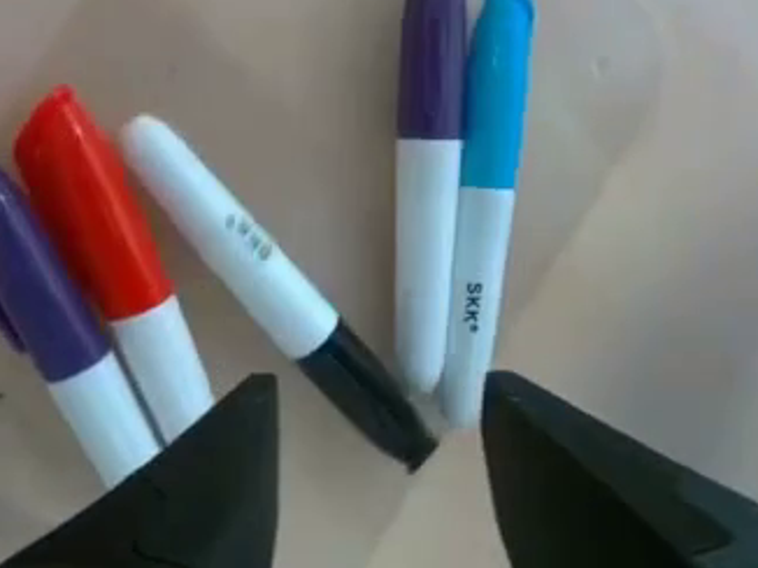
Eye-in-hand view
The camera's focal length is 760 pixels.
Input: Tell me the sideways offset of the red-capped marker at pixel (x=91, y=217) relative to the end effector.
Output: Left: 1.9 inches
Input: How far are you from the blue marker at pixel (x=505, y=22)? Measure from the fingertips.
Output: 3.1 inches
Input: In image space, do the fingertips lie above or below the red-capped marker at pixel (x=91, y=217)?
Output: Below
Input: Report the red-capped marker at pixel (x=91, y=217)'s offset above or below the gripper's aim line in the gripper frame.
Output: Up: 0.9 inches
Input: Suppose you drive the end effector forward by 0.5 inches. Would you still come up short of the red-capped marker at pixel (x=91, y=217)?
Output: Yes
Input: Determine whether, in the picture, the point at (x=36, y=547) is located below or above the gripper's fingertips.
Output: Below
